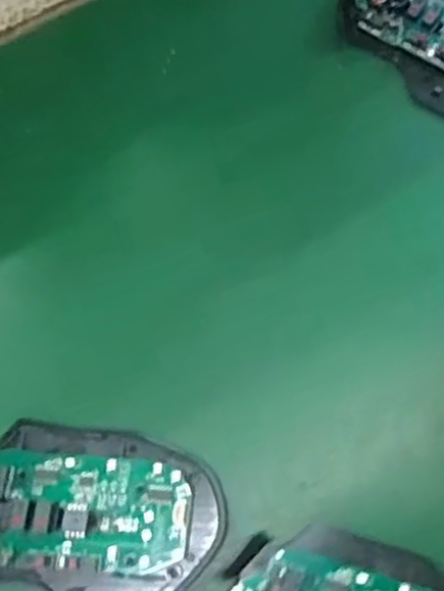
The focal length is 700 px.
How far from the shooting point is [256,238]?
54.1 centimetres

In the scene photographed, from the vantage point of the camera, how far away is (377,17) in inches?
13.69

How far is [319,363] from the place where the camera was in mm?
562

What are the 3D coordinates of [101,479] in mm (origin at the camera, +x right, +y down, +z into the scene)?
(-48, 78, 303)

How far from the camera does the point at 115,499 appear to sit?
11.77 inches

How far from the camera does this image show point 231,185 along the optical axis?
0.524 meters

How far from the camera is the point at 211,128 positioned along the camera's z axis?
0.496 m

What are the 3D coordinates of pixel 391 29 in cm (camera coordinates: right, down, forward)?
(8.7, -13.3, 34.6)

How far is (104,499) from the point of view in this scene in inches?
11.81

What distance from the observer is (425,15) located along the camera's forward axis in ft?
1.140

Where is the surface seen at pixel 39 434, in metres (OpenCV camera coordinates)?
(-0.076, 0.061, 0.319)

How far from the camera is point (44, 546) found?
0.969ft
